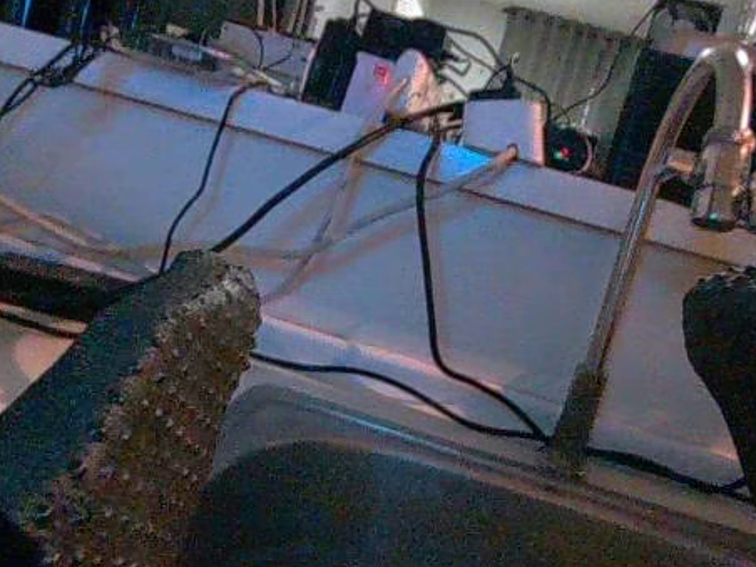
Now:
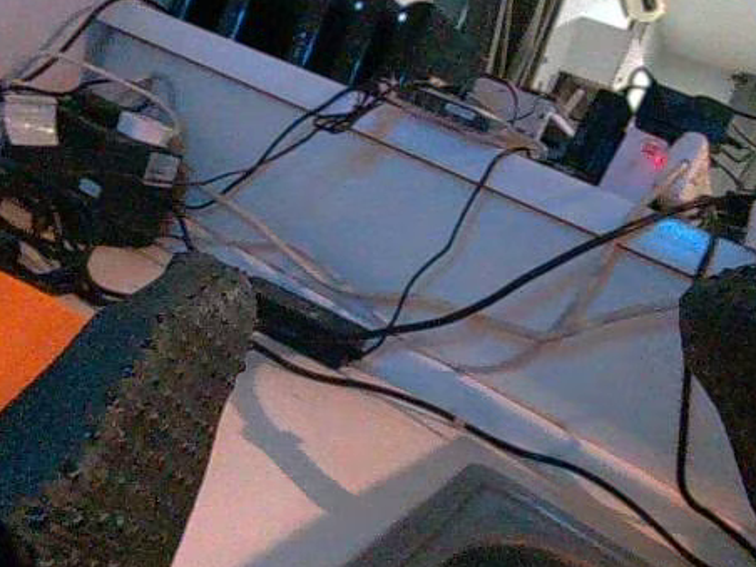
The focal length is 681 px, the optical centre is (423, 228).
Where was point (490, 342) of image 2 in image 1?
[261, 272]
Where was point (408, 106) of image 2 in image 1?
[134, 53]
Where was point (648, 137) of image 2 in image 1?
[376, 60]
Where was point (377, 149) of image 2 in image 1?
[111, 102]
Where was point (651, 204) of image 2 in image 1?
[383, 119]
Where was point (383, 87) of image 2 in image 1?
[104, 36]
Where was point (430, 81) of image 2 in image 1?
[166, 29]
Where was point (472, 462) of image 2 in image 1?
[256, 383]
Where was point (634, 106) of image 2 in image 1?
[360, 33]
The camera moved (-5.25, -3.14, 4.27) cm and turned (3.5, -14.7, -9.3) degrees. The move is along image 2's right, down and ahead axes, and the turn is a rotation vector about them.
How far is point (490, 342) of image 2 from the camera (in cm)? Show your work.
In image 1: (261, 272)
Lens distortion: small
With the camera's turn undone = (261, 272) rotated by (-3.5, 14.7, 9.3) degrees = (429, 300)
Disparity in x = 429 − 490 = -61 px
Pixels from centre = 429 − 423 = 6 px
Depth = (focal length × move right − pixels from centre × move ahead) / disparity = (681 × (-5.25) − 6 × 4.27) / (-61) = (-3575.25 − 25.62) / (-61) = -3600.87 / (-61) = 59.0 cm
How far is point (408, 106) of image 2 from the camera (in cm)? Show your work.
In image 1: (134, 53)
Lens distortion: small
With the camera's turn undone = (134, 53) rotated by (-3.5, 14.7, 9.3) degrees = (351, 79)
Disparity in x = 351 − 408 = -57 px
Pixels from centre = 351 − 423 = -72 px
Depth = (focal length × move right − pixels from centre × move ahead) / disparity = (681 × (-5.25) − (-72) × 4.27) / (-57) = (-3575.25 − (-307.44)) / (-57) = -3267.81 / (-57) = 57.3 cm
